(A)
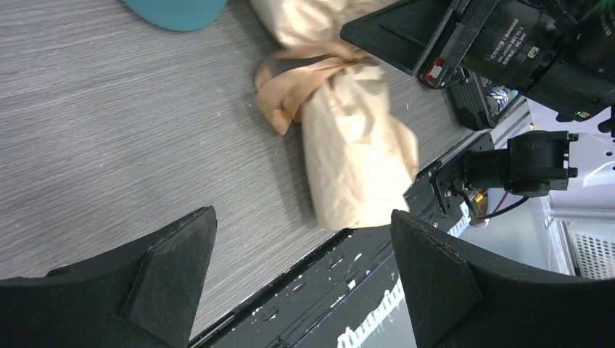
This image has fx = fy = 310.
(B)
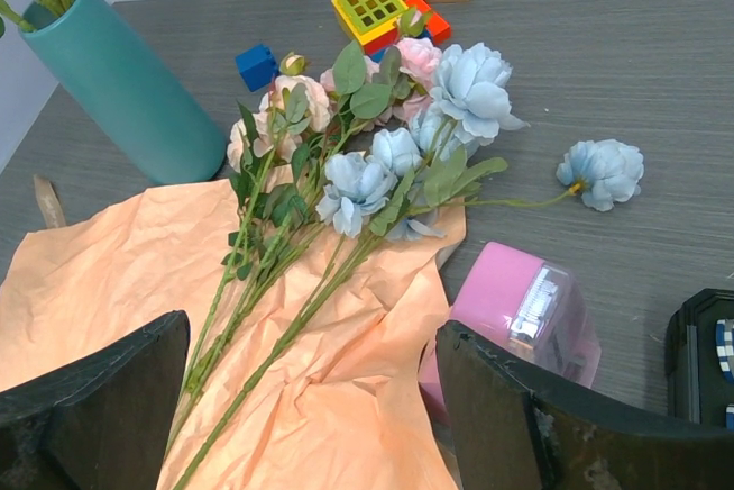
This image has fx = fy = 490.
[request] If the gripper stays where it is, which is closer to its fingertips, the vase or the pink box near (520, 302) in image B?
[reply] the pink box
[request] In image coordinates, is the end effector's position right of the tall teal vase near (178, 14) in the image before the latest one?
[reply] yep
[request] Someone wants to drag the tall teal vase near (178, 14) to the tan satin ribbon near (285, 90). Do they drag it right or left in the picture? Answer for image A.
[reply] right
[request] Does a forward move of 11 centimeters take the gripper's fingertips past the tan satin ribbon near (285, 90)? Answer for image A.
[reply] nope
